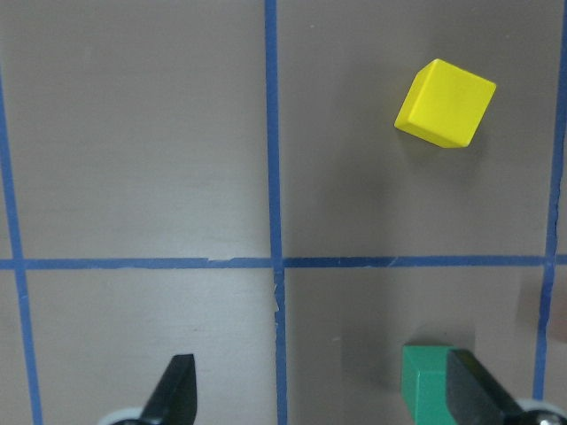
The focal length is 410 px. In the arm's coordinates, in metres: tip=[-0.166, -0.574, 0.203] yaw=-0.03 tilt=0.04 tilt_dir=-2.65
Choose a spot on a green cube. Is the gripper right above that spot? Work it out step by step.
Green cube: at (423, 369)
Spot straight below the gripper: (307, 248)
Error right in the image ≈ 0.094 m
Error up in the image ≈ -0.093 m
Image right, in the arm's axes = (cos(yaw), sin(yaw)) = (cos(-0.03), sin(-0.03)) = (1.000, -0.030)
Image up, in the arm's axes = (-sin(yaw), cos(yaw)) = (0.030, 1.000)
Move = error right · image right + error up · image up = 0.094 · (1.000, -0.030) + (-0.093) · (0.030, 1.000) = (0.091, -0.096) m
Goal = tip + move = (-0.166, -0.574) + (0.091, -0.096) = (-0.075, -0.670) m
Distance to move = √(0.091² + (-0.096)²) = 0.132 m
Lined up (within 0.02 m)? 0.132 ≥ 0.02, so no
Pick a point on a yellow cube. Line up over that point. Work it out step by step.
Yellow cube: at (446, 104)
Spot straight below the gripper: (307, 248)
Error right in the image ≈ 0.101 m
Error up in the image ≈ 0.118 m
Image right, in the arm's axes = (cos(yaw), sin(yaw)) = (cos(-0.03), sin(-0.03)) = (1.000, -0.030)
Image up, in the arm's axes = (-sin(yaw), cos(yaw)) = (0.030, 1.000)
Move = error right · image right + error up · image up = 0.101 · (1.000, -0.030) + 0.118 · (0.030, 1.000) = (0.105, 0.115) m
Goal = tip + move = (-0.166, -0.574) + (0.105, 0.115) = (-0.061, -0.459) m
Distance to move = √(0.105² + 0.115²) = 0.156 m
Lined up before the move (within 0.02 m)? 0.156 ≥ 0.02, so no
